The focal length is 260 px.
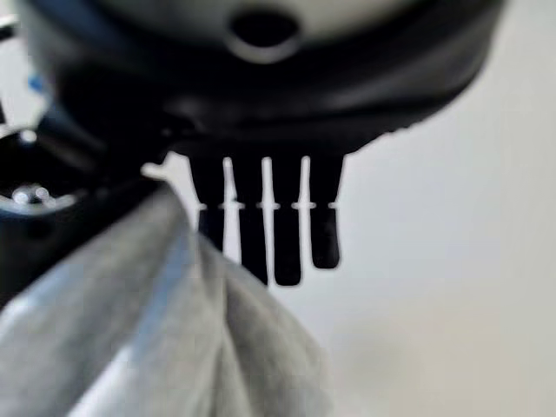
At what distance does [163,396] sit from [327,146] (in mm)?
77

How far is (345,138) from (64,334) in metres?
0.08

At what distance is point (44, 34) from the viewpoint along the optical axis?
4.5cm

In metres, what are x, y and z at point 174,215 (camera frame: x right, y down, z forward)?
(-0.028, -0.001, 0.070)

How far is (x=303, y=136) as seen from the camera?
7.0 cm

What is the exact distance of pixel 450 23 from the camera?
4.7 cm

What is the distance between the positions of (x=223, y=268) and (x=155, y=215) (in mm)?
24

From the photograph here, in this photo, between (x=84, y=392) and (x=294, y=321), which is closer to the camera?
(x=84, y=392)

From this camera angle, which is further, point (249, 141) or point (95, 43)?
point (249, 141)

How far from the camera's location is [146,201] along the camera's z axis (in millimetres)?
65

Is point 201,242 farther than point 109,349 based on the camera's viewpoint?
Yes

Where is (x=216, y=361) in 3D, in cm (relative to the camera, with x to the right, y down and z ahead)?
(-1.5, 3.6, 6.5)

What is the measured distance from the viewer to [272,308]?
3.18 inches

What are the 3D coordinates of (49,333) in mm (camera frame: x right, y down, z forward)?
(-42, 21, 48)

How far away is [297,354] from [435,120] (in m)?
0.37

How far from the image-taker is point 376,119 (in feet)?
0.21

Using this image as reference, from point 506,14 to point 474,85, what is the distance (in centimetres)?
9.0

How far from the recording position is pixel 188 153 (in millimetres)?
80

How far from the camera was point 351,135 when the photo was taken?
72mm

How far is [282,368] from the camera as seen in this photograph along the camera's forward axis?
0.250ft

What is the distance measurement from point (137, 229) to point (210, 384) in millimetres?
40
